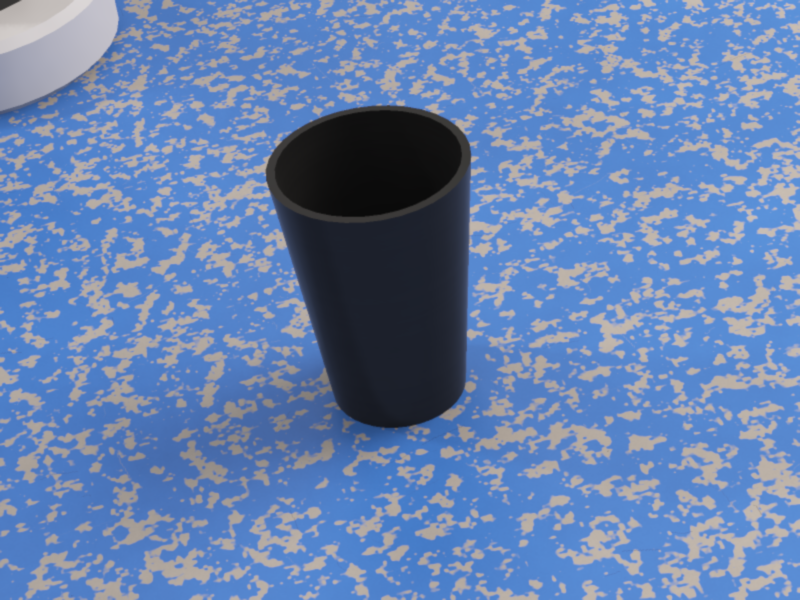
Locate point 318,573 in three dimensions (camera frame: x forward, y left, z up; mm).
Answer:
(663, 26, -88)

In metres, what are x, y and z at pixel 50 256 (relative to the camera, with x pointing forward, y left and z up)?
(0.818, 0.139, 0.017)

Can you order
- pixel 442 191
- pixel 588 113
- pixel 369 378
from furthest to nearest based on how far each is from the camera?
pixel 588 113 > pixel 369 378 > pixel 442 191

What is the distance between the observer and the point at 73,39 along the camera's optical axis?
90.9 centimetres

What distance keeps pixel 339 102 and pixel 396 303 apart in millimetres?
230

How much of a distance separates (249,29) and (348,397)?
0.931 ft

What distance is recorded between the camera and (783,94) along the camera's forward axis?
853 millimetres

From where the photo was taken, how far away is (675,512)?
66.7 cm

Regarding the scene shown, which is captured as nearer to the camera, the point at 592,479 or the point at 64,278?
the point at 592,479

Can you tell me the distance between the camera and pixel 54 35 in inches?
35.39

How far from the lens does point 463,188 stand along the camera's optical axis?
665mm

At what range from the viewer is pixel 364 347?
0.688 meters

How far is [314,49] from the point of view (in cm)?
92.2

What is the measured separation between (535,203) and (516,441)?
139mm

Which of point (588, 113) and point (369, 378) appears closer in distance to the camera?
point (369, 378)

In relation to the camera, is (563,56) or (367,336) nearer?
(367,336)

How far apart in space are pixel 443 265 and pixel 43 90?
30.1 centimetres

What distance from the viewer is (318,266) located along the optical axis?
2.196 feet

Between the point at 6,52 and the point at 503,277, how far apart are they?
256 mm

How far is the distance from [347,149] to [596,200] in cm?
14.0

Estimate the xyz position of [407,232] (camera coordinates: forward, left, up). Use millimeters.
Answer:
(654, -2, 21)

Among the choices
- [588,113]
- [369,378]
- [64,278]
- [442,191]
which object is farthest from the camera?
[588,113]

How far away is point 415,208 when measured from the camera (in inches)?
25.63
